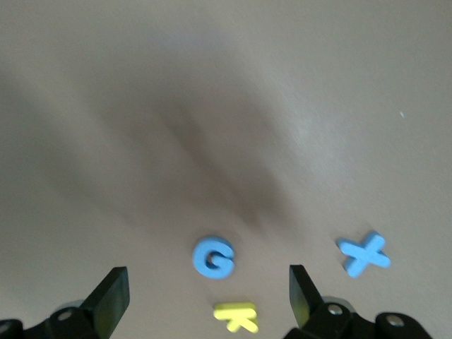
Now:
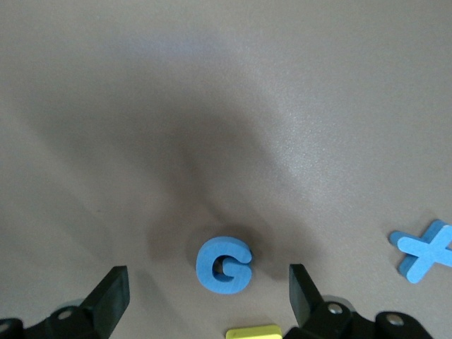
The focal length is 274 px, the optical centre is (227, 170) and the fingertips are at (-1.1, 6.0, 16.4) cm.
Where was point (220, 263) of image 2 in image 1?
[210, 256]
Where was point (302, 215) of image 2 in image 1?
[274, 221]
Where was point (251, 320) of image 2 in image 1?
[233, 298]
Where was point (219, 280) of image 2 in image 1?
[209, 268]
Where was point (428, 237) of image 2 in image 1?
[365, 244]
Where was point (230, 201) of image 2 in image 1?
[219, 212]
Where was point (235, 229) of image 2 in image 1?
[222, 231]
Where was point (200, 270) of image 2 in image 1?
[195, 259]
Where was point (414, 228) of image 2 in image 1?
[355, 236]
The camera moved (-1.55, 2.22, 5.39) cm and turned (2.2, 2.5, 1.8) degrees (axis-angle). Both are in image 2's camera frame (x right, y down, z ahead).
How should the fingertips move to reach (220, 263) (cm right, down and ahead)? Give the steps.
In image 1: (210, 256)
Lens distortion: small
Without the rotation = (210, 256) rotated by (-2.2, -2.5, -1.8) degrees = (201, 269)
Disparity in x = 201 - 220 = -19 px
Pixels from centre = 201 - 227 = -26 px
Depth = (focal length · move right - pixels from centre · move ahead) / disparity = (274 · (-1.55) - (-26) · 5.39) / (-19) = (-424.7 - (-140.14)) / (-19) = -284.56 / (-19) = 15.0 cm
Right of the camera = (x - centre x) · depth / focal length = (220 - 227) · 15.0 / 274 = -0.4 cm
Down from the camera = (y - centre y) · depth / focal length = (263 - 170) · 15.0 / 274 = 5.1 cm
Offset = (right, down, depth) - fingertips = (-0.4, 5.1, 15.0) - (-1.1, 6.0, 16.4) = (0.7, -0.9, -1.4) cm
Between the fingers? maybe
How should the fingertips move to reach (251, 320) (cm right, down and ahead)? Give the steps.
In image 1: (233, 298)
Lens distortion: small
Without the rotation = (233, 298) rotated by (-2.2, -2.5, -1.8) degrees = (225, 311)
Disparity in x = 225 - 251 = -26 px
Pixels from centre = 225 - 227 = -2 px
Depth = (focal length · move right - pixels from centre · move ahead) / disparity = (274 · (-1.55) - (-2) · 5.39) / (-26) = (-424.7 - (-10.78)) / (-26) = -413.92 / (-26) = 15.9 cm
Right of the camera = (x - centre x) · depth / focal length = (251 - 227) · 15.9 / 274 = 1.4 cm
Down from the camera = (y - centre y) · depth / focal length = (320 - 170) · 15.9 / 274 = 8.7 cm
Offset = (right, down, depth) - fingertips = (1.4, 8.7, 15.9) - (-1.1, 6.0, 16.4) = (2.5, 2.7, -0.5) cm
Between the fingers? no
